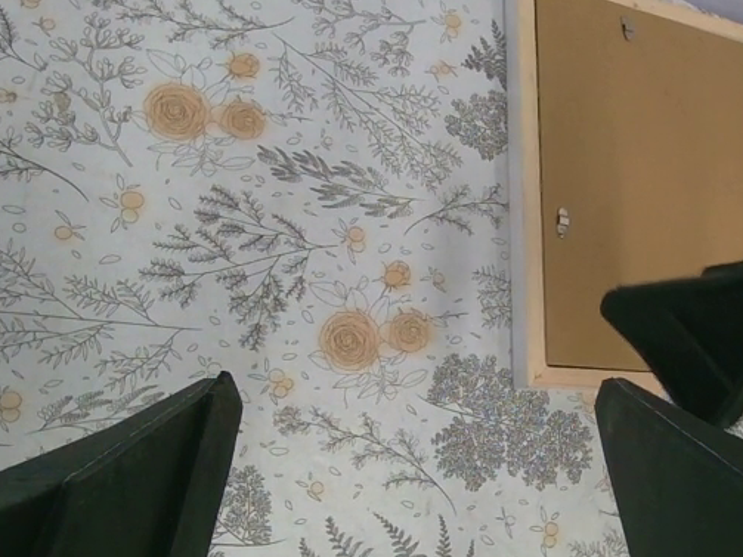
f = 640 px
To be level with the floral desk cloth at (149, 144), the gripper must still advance 24.6 centimeters.
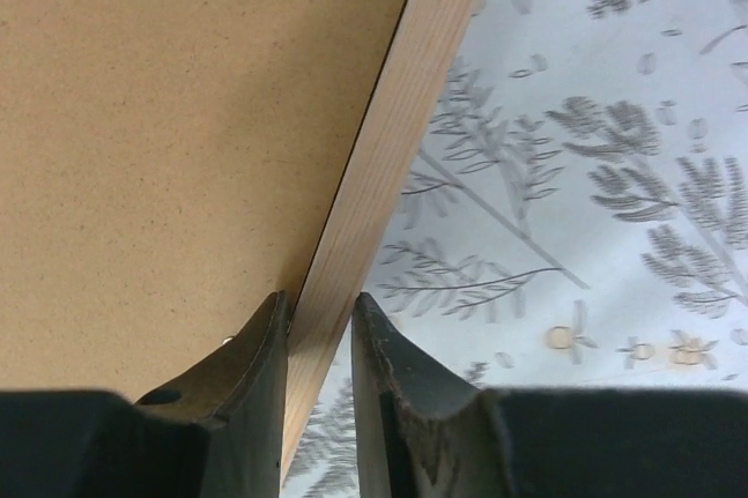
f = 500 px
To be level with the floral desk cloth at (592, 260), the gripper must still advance 1.3 centimeters.
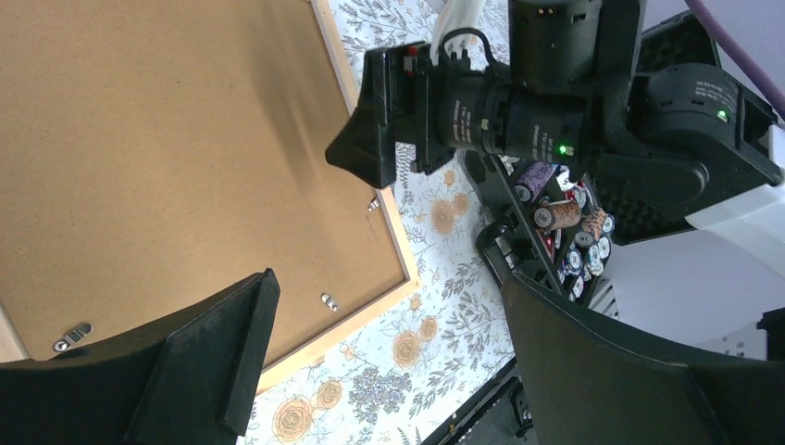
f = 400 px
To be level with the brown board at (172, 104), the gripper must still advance 19.9 centimeters.
